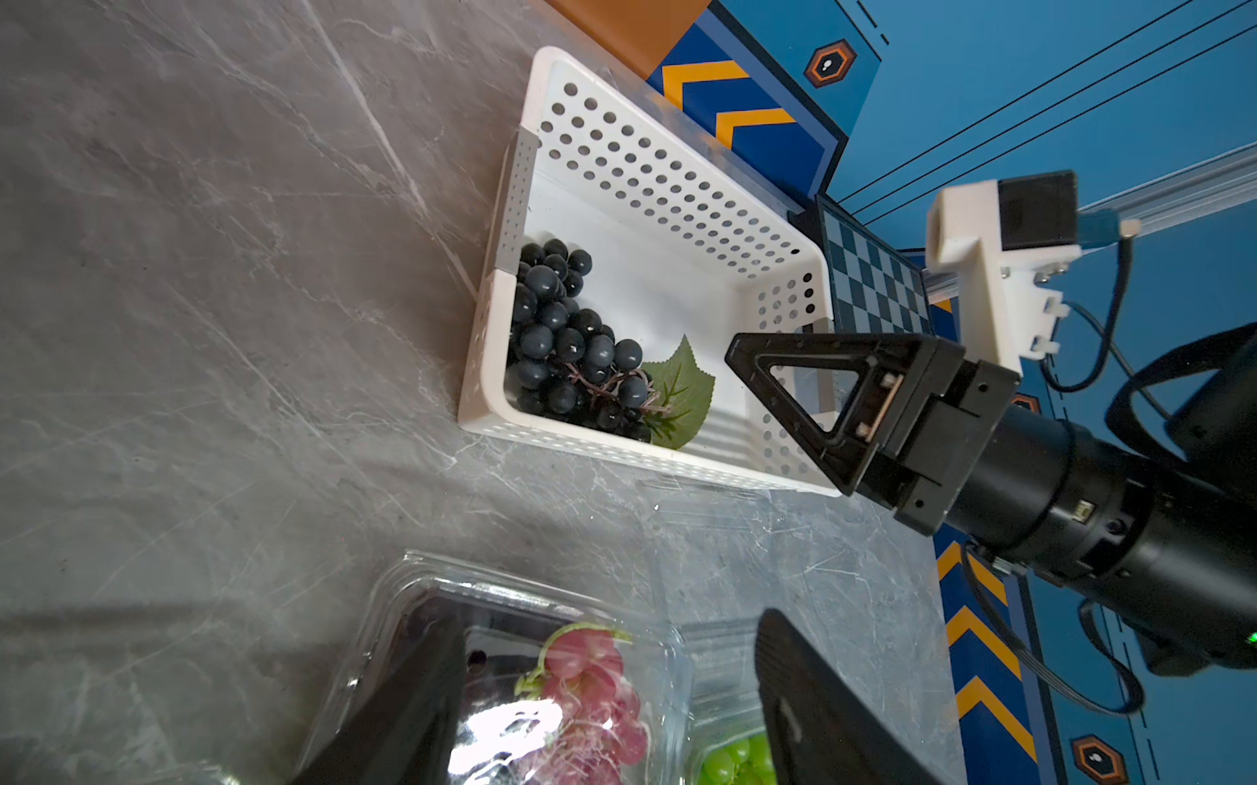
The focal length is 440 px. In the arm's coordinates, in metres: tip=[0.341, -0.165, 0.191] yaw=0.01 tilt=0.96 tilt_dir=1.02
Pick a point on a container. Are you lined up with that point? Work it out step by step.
Container: at (512, 611)
Spot straight below the gripper: (411, 574)
Error right in the picture ≈ 0.028 m
Error up in the picture ≈ -0.011 m
Picture right, in the arm's axes = (cos(yaw), sin(yaw)) = (cos(0.01), sin(0.01)) = (1.000, 0.010)
Picture up, in the arm's axes = (-sin(yaw), cos(yaw)) = (-0.010, 1.000)
Move = error right × picture right + error up × picture up = 0.028 × (1.000, 0.010) + (-0.011) × (-0.010, 1.000) = (0.028, -0.011) m
Target = tip + move = (0.341, -0.165) + (0.028, -0.011) = (0.369, -0.176) m
Length of the move = √(0.028² + (-0.011)²) = 0.030 m
Lined up (within 0.02 m)? 0.030 ≥ 0.02, so no
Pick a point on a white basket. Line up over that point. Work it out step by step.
White basket: at (713, 273)
Spot straight below the gripper: (411, 574)
Error right in the picture ≈ 0.243 m
Error up in the picture ≈ 0.243 m
Picture right, in the arm's axes = (cos(yaw), sin(yaw)) = (cos(0.01), sin(0.01)) = (1.000, 0.010)
Picture up, in the arm's axes = (-sin(yaw), cos(yaw)) = (-0.010, 1.000)
Move = error right × picture right + error up × picture up = 0.243 × (1.000, 0.010) + 0.243 × (-0.010, 1.000) = (0.241, 0.245) m
Target = tip + move = (0.341, -0.165) + (0.241, 0.245) = (0.582, 0.080) m
Length of the move = √(0.241² + 0.245²) = 0.344 m
Lined up to begin with (within 0.02 m)? 0.344 ≥ 0.02, so no
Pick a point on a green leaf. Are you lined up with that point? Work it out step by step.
Green leaf: at (683, 385)
Spot straight below the gripper: (411, 574)
Error right in the picture ≈ 0.150 m
Error up in the picture ≈ 0.110 m
Picture right, in the arm's axes = (cos(yaw), sin(yaw)) = (cos(0.01), sin(0.01)) = (1.000, 0.010)
Picture up, in the arm's axes = (-sin(yaw), cos(yaw)) = (-0.010, 1.000)
Move = error right × picture right + error up × picture up = 0.150 × (1.000, 0.010) + 0.110 × (-0.010, 1.000) = (0.149, 0.112) m
Target = tip + move = (0.341, -0.165) + (0.149, 0.112) = (0.490, -0.053) m
Length of the move = √(0.149² + 0.112²) = 0.186 m
Lined up (within 0.02 m)? 0.186 ≥ 0.02, so no
